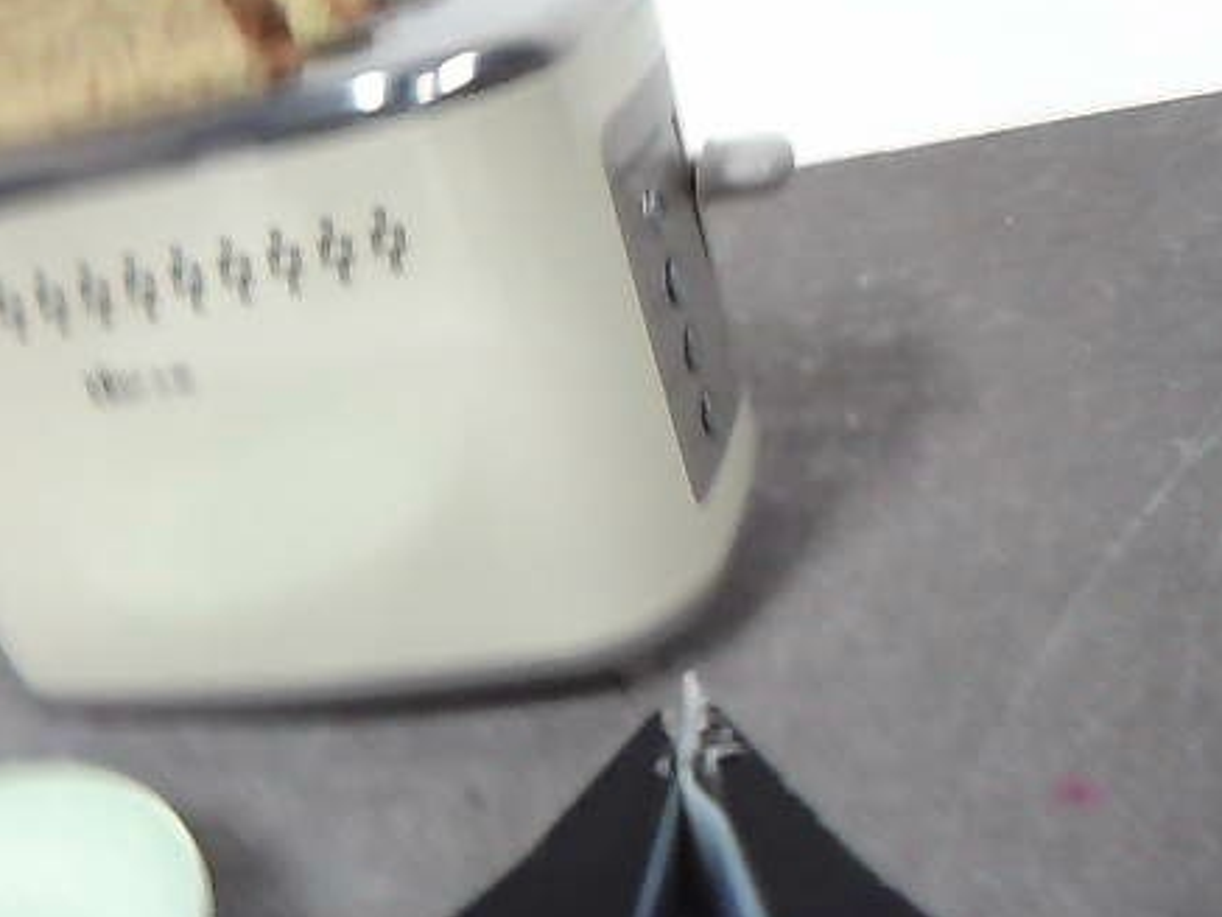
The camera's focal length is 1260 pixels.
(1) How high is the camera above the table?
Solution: 22.6cm
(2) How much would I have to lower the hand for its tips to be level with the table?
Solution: 13.8cm
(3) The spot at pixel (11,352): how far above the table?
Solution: 13.5cm
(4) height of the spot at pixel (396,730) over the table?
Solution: 0.0cm
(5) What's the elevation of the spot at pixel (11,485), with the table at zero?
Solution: 9.6cm
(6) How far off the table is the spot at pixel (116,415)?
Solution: 11.4cm
